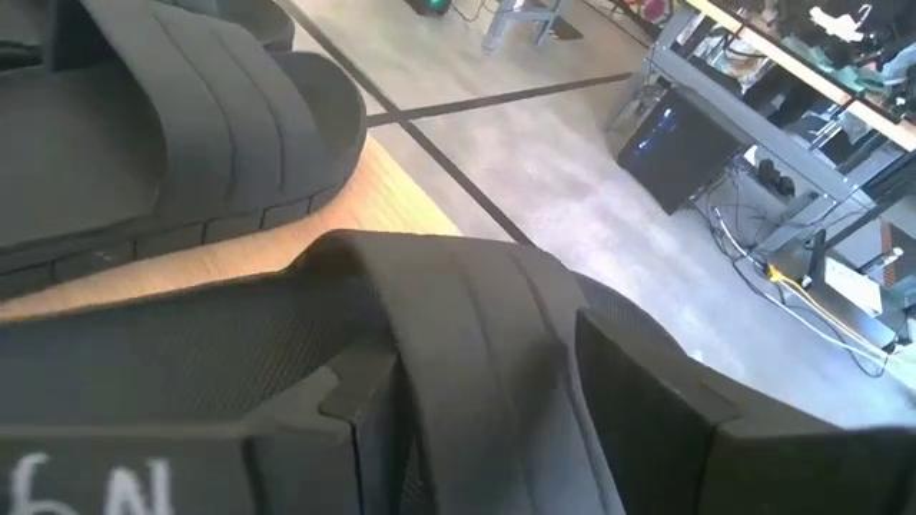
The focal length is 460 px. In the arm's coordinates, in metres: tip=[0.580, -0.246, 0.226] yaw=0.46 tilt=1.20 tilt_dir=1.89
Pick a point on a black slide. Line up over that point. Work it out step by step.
Black slide: at (458, 329)
Spot straight below the gripper: (501, 332)
Gap right in the picture ≈ -0.013 m
Gap up in the picture ≈ -0.008 m
Picture right, in the arm's axes = (cos(yaw), sin(yaw)) = (cos(0.46), sin(0.46)) = (0.896, 0.444)
Picture up, in the arm's axes = (-sin(yaw), cos(yaw)) = (-0.444, 0.896)
Move = gap right · picture right + gap up · picture up = -0.013 · (0.896, 0.444) + (-0.008) · (-0.444, 0.896) = (-0.008, -0.013) m
Target = tip + move = (0.580, -0.246) + (-0.008, -0.013) = (0.572, -0.259) m
Distance to move = √((-0.008)² + (-0.013)²) = 0.015 m
Lined up already (within 0.02 m)? 0.015 < 0.02, so yes
